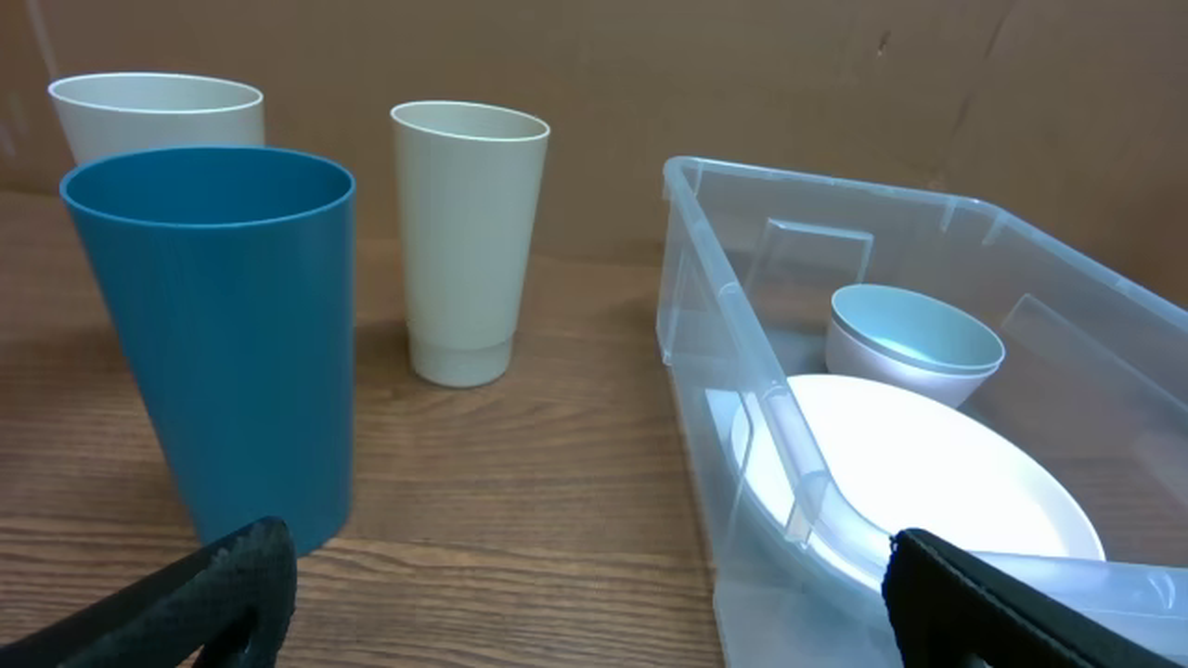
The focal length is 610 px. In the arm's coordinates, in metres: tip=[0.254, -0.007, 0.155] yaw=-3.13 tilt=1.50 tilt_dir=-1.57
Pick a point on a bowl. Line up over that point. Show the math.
Bowl: at (880, 323)
Spot straight below the gripper: below the image
Error right in the image: about 0.232 m
Error up in the image: about 0.331 m
Image right, in the arm's axes = (cos(yaw), sin(yaw)) = (cos(-3.13), sin(-3.13)) = (-1.000, -0.012)
Image up, in the arm's axes = (-sin(yaw), cos(yaw)) = (0.012, -1.000)
Move = error right * image right + error up * image up = 0.232 * (-1.000, -0.012) + 0.331 * (0.012, -1.000) = (-0.228, -0.334) m
Target = tip + move = (0.254, -0.007) + (-0.228, -0.334) = (0.026, -0.341) m
Distance to move = sqrt((-0.228)^2 + (-0.334)^2) = 0.404 m
Lined up to begin with (within 0.02 m)? 0.404 >= 0.02, so no
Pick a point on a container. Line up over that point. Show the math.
Container: at (782, 234)
Spot straight below the gripper: below the image
Error right in the image: about 0.163 m
Error up in the image: about 0.400 m
Image right, in the arm's axes = (cos(yaw), sin(yaw)) = (cos(-3.13), sin(-3.13)) = (-1.000, -0.012)
Image up, in the arm's axes = (-sin(yaw), cos(yaw)) = (0.012, -1.000)
Move = error right * image right + error up * image up = 0.163 * (-1.000, -0.012) + 0.400 * (0.012, -1.000) = (-0.158, -0.402) m
Target = tip + move = (0.254, -0.007) + (-0.158, -0.402) = (0.096, -0.409) m
Distance to move = sqrt((-0.158)^2 + (-0.402)^2) = 0.432 m
Lined up to begin with (within 0.02 m)? 0.432 >= 0.02, so no
